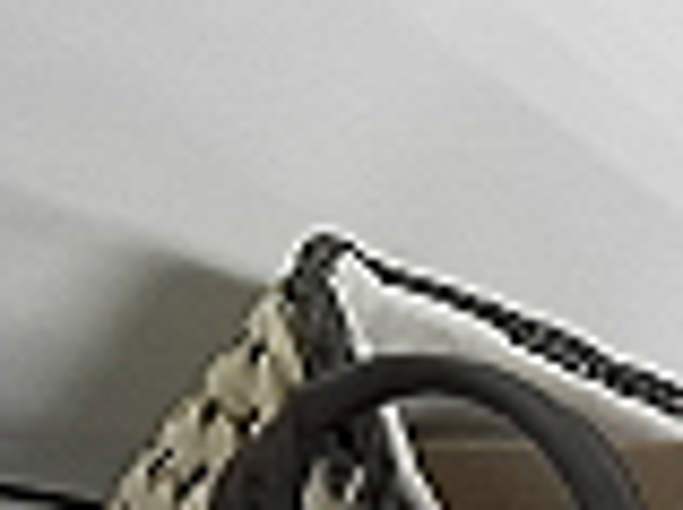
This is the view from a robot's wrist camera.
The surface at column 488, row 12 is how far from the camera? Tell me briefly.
Maybe 30.7 centimeters.
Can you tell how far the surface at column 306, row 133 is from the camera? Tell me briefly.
Roughly 31.4 centimeters.
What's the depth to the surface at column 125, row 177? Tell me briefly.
About 30.9 centimeters.
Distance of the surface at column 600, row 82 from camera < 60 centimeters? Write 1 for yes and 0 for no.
1
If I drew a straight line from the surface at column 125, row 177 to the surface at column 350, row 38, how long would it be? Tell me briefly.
It's about 9.9 centimeters.
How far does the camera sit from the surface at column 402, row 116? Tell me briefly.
31.9 centimeters.
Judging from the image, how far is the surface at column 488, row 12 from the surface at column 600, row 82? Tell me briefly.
It comes to 6.0 centimeters.
